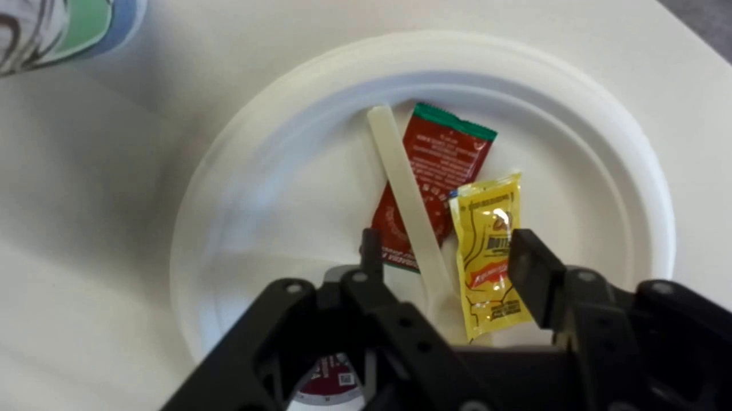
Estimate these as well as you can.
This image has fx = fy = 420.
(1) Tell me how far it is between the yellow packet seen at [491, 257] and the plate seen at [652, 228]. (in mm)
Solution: ~73 millimetres
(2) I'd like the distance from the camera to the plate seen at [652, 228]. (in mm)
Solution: ~191 millimetres
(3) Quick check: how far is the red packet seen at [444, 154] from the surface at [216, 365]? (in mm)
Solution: ~126 millimetres
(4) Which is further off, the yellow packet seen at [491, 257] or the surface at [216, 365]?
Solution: the yellow packet seen at [491, 257]
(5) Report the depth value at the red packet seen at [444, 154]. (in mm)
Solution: ~181 millimetres
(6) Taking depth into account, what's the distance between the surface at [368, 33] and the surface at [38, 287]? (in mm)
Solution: ~189 millimetres
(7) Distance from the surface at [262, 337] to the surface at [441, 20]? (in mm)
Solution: ~139 millimetres
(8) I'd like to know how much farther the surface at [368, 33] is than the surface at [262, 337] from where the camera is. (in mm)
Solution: ~72 millimetres
